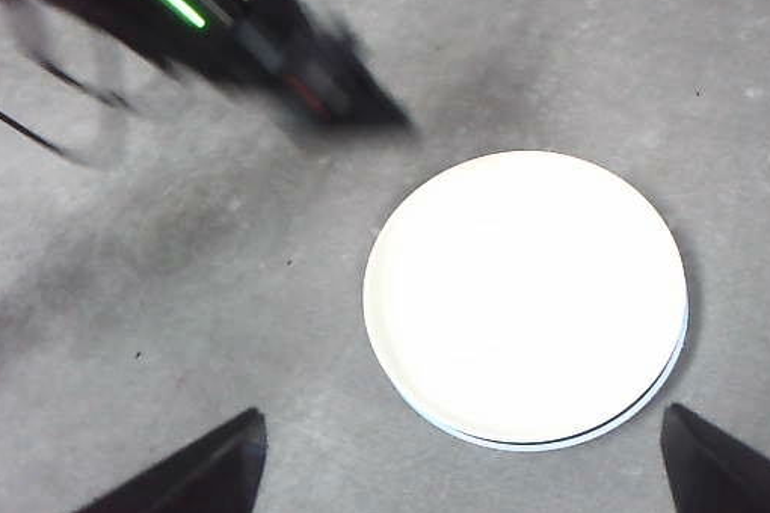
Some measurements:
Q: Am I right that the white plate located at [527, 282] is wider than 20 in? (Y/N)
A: N
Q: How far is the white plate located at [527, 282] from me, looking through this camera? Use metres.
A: 0.464
